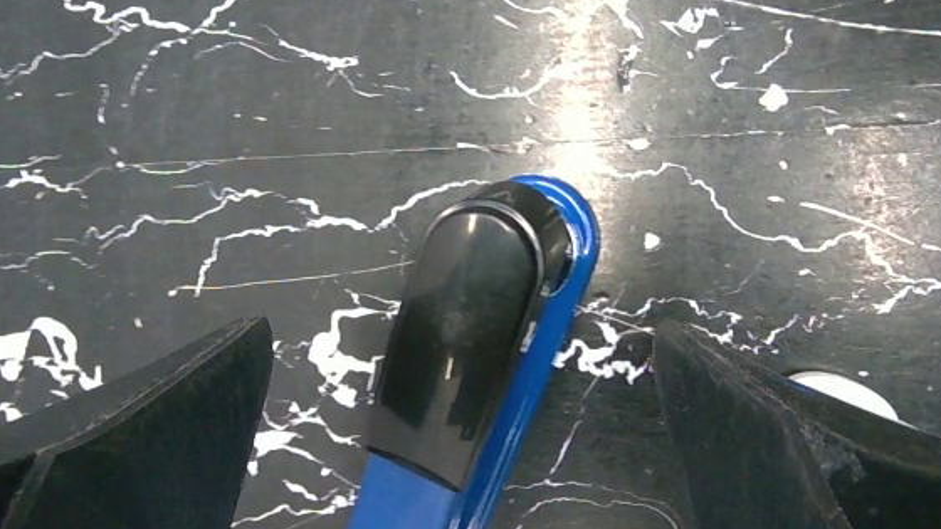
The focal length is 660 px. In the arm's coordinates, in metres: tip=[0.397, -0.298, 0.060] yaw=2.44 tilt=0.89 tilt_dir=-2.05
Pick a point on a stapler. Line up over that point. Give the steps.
Stapler: pixel (432, 528)
Going straight down, the gripper lands at: (461, 335)
Offset right in the image ≈ -0.006 m
Offset up in the image ≈ -0.043 m
Image right, in the arm's axes = (cos(yaw), sin(yaw)) = (cos(2.44), sin(2.44)) = (-0.764, 0.645)
Image up, in the arm's axes = (-sin(yaw), cos(yaw)) = (-0.645, -0.764)
Move = offset right × image right + offset up × image up = -0.006 × (-0.764, 0.645) + (-0.043) × (-0.645, -0.764) = (0.032, 0.029) m
Goal = tip + move = (0.397, -0.298) + (0.032, 0.029) = (0.429, -0.269) m
Distance to move = √(0.032² + 0.029²) = 0.043 m
Already lined up (within 0.02 m)? 0.043 ≥ 0.02, so no
